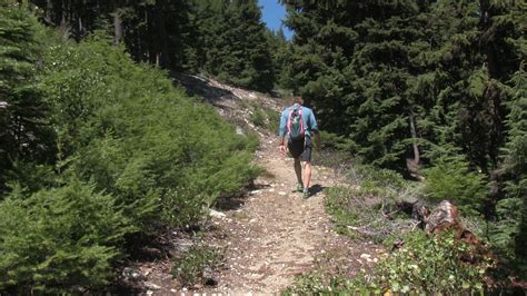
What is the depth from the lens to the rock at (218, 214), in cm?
850.0
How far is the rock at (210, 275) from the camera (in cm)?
596.1
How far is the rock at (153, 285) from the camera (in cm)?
555.9
